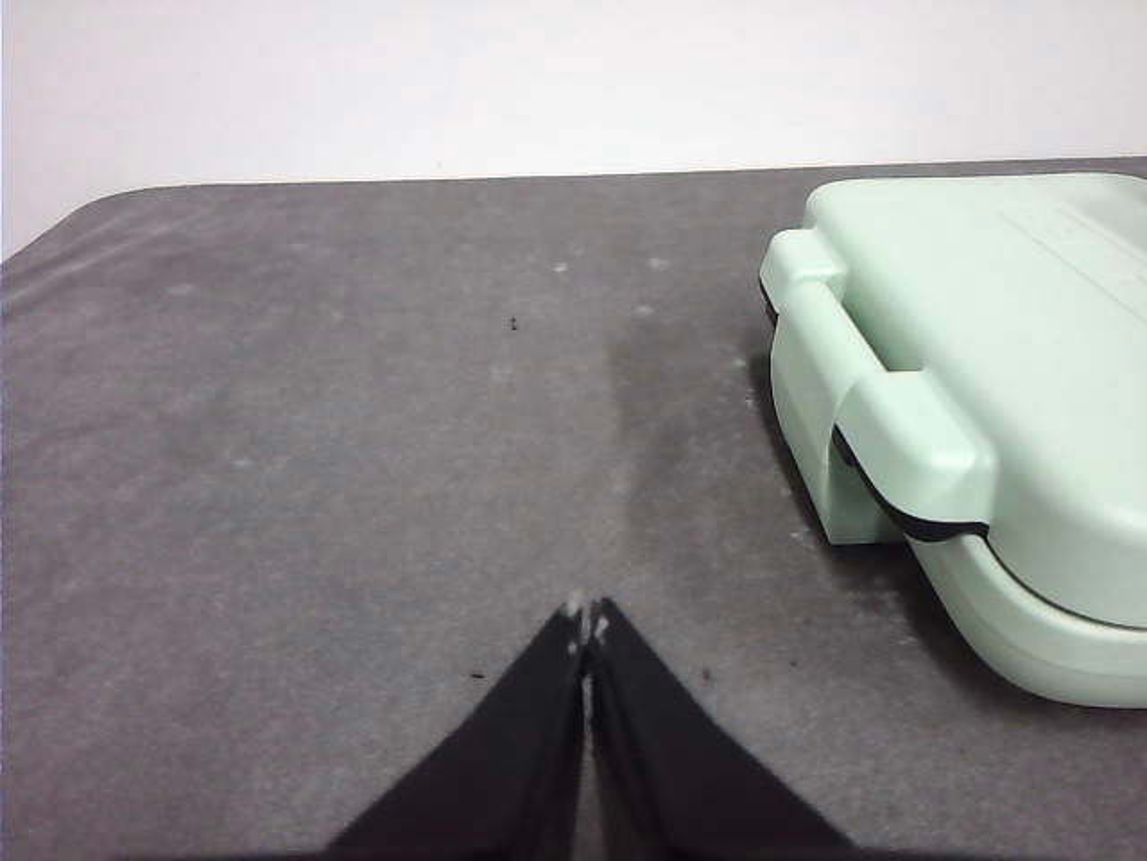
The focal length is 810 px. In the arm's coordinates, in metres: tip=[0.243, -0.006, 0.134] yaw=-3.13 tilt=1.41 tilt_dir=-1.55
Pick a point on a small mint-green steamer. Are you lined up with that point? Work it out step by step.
Small mint-green steamer: at (961, 336)
Spot straight below the gripper: below the image
Gap right in the image: about 0.116 m
Gap up in the image: about 0.146 m
Image right, in the arm's axes = (cos(yaw), sin(yaw)) = (cos(-3.13), sin(-3.13)) = (-1.000, -0.012)
Image up, in the arm's axes = (-sin(yaw), cos(yaw)) = (0.012, -1.000)
Move = gap right * image right + gap up * image up = 0.116 * (-1.000, -0.012) + 0.146 * (0.012, -1.000) = (-0.114, -0.147) m
Target = tip + move = (0.243, -0.006) + (-0.114, -0.147) = (0.129, -0.153) m
Distance to move = sqrt((-0.114)^2 + (-0.147)^2) = 0.186 m
Lined up (within 0.02 m)? 0.186 >= 0.02, so no
